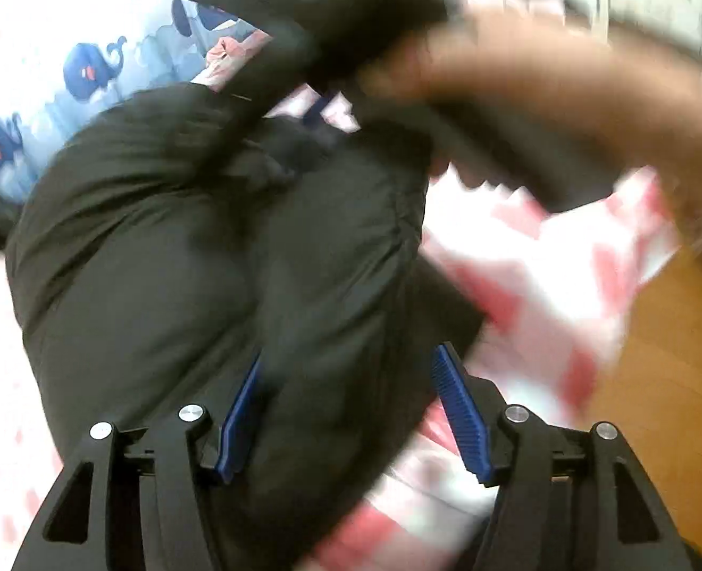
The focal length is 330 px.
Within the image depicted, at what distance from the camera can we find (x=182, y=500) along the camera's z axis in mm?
44

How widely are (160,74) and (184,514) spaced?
1.25 m

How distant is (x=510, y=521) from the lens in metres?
0.04

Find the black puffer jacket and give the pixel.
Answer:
(204, 239)

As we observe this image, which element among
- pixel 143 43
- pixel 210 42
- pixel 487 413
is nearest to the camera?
pixel 487 413

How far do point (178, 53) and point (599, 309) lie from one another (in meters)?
1.29

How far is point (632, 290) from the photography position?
0.19 m

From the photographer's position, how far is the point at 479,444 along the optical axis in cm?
6.5

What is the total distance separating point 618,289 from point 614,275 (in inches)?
0.53

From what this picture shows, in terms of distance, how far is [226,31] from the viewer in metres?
0.89

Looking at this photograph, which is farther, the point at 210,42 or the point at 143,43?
the point at 210,42

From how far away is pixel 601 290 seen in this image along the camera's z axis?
0.20 metres

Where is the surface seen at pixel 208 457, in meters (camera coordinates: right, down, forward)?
(-0.032, 0.039, 0.062)

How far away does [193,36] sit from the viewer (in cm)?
80.7

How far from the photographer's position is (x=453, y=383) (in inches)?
3.71

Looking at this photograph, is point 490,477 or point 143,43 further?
point 143,43

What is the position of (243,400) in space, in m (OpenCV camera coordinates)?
(-0.030, 0.033, 0.084)
